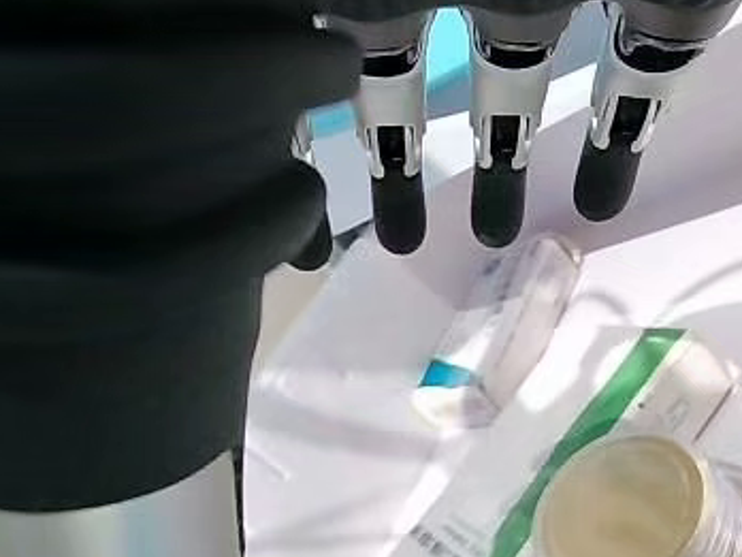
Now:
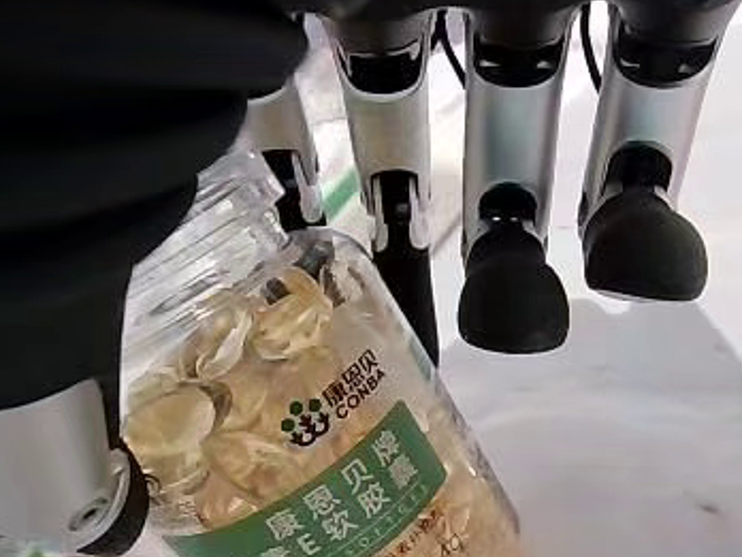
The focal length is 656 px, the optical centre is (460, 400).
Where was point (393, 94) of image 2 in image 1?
moved
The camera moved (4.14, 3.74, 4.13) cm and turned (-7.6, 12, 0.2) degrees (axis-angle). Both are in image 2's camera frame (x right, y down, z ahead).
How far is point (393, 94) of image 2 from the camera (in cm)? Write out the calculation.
Same point in image 1: it moved, so can't triangulate
Depth ≈ 10.8 cm
